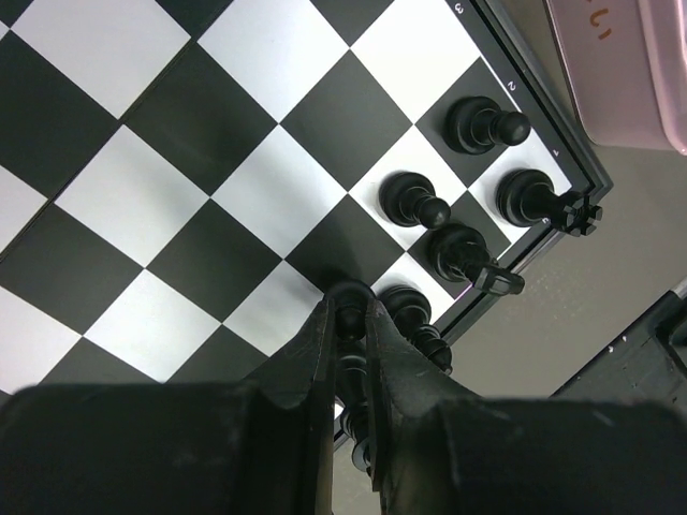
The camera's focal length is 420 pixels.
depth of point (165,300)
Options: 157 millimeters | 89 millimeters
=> 157 millimeters
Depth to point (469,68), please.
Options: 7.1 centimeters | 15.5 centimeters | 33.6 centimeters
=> 15.5 centimeters
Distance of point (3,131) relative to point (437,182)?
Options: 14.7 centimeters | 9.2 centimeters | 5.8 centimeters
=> 14.7 centimeters
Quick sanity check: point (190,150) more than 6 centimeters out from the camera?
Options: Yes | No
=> Yes
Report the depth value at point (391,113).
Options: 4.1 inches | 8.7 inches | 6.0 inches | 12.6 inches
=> 6.0 inches
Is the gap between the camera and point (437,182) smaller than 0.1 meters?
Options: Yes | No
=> No
